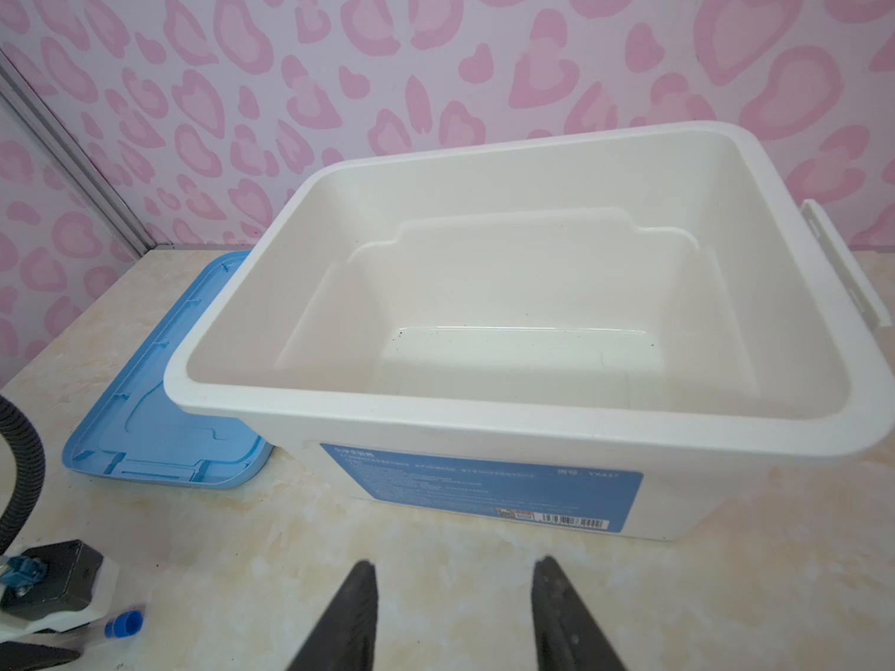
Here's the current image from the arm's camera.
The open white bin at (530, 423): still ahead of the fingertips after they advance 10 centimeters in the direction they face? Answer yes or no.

no

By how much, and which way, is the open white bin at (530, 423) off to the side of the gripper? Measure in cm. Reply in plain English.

The left/right displacement of the open white bin at (530, 423) relative to the tool tip is 3.3 centimeters right.

